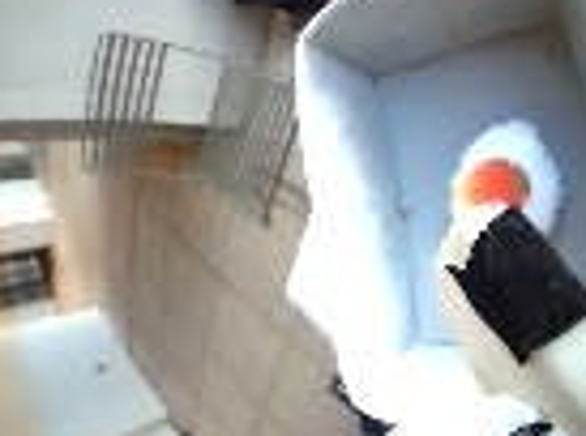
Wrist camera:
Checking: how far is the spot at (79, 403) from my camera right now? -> About 261.2 cm
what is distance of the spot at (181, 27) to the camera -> About 116.8 cm
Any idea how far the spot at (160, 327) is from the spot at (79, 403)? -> About 142.0 cm
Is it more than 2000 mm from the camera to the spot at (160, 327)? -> Yes
